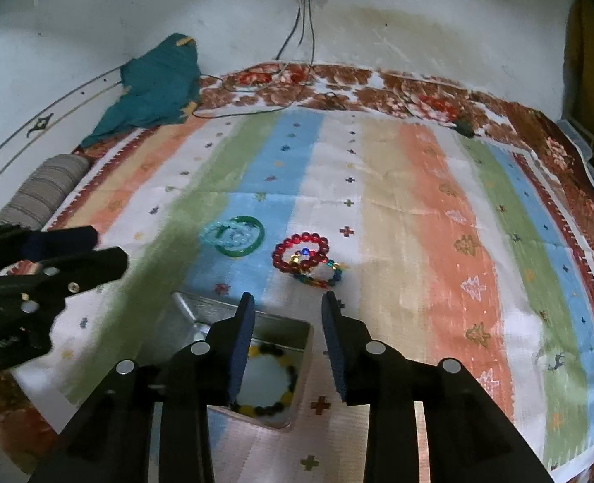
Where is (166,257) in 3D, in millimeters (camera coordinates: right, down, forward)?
(-186, 23, 331)

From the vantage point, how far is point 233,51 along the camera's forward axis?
0.818m

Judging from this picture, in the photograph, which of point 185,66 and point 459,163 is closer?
point 459,163

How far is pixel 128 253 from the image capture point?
0.336 m

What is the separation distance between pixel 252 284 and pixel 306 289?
0.066 m

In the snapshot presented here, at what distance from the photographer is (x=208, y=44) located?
0.795 meters

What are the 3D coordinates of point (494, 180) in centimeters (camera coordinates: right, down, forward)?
(45.7, -14.0, 44.3)

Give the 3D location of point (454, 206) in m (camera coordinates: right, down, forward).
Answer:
(0.273, -0.060, 0.377)

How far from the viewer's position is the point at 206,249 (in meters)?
0.342

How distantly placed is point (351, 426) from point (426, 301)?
0.168 m

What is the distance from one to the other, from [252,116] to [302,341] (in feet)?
2.075

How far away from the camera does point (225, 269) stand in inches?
12.64

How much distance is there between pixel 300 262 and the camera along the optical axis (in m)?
0.322

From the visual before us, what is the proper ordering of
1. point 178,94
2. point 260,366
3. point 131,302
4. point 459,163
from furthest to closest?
point 178,94
point 459,163
point 131,302
point 260,366

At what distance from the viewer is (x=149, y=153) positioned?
1.842 ft

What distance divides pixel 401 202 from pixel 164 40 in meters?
1.210

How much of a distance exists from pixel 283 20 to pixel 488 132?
0.833 meters

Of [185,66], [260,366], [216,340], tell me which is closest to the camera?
[216,340]

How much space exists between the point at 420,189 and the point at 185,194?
42.2cm

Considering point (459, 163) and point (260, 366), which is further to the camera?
point (459, 163)

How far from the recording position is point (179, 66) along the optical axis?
0.786 m

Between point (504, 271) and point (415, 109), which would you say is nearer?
point (504, 271)

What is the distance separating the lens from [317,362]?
235 mm
